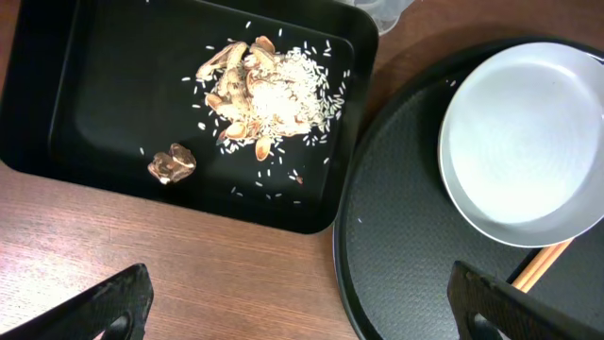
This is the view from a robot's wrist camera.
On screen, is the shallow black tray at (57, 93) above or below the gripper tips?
In the 2D image, the shallow black tray at (57, 93) is above the gripper tips.
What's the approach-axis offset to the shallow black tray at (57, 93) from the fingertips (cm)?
Projected onto the approach axis, the distance from the fingertips to the shallow black tray at (57, 93) comes to 19.4 cm.
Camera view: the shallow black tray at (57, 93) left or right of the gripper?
To grasp the shallow black tray at (57, 93), the jaws have to slide left.
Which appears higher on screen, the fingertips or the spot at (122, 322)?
The fingertips are higher in the photo.
